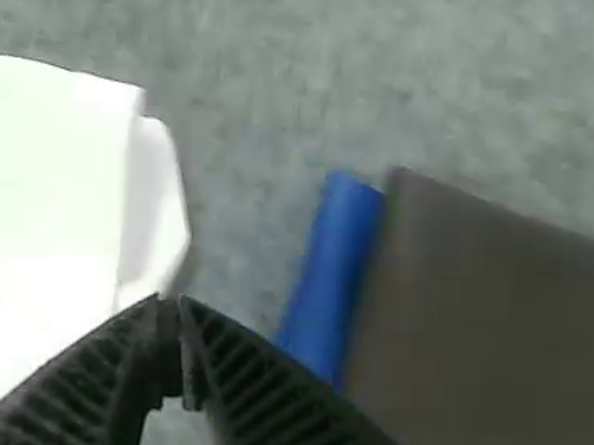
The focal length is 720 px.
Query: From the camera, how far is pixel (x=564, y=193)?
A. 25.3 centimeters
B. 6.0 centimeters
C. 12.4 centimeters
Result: A
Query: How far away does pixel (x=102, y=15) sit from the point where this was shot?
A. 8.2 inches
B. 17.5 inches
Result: A
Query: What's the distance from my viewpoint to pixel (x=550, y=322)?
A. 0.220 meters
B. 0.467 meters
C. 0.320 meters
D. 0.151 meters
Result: A
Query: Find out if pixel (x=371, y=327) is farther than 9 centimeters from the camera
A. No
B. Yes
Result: B
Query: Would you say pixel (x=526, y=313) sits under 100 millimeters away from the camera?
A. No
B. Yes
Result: A
